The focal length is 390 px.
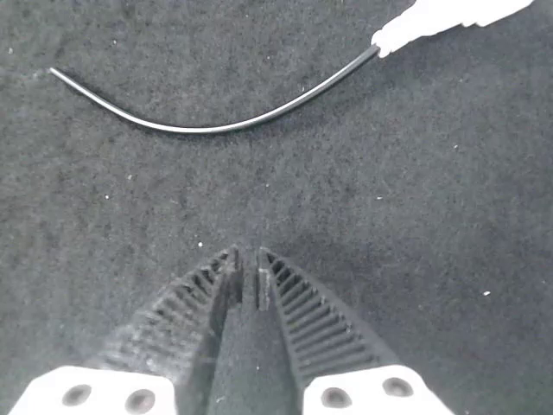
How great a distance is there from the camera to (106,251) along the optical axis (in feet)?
0.462

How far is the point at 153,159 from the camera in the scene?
142 millimetres

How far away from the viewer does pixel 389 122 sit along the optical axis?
13.6 cm

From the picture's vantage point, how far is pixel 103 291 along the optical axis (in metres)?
0.140

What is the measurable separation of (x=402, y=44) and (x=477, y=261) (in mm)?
77

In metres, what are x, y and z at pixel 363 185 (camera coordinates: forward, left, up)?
(0.135, -0.032, 0.006)

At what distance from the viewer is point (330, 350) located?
89mm

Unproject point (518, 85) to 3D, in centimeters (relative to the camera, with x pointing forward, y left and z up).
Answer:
(13.5, -8.4, 4.0)

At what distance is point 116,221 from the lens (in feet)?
0.464

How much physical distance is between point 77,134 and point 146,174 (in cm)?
3.0

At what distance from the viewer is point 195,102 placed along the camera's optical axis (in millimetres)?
142

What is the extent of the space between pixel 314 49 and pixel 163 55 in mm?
55

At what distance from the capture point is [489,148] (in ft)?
0.438

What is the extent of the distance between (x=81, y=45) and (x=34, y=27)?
0.81 inches

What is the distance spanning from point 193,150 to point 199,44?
3.9 cm

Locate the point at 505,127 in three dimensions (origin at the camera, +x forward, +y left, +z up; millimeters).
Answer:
(134, -79, 25)

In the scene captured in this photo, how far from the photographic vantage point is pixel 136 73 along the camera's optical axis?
0.475 feet
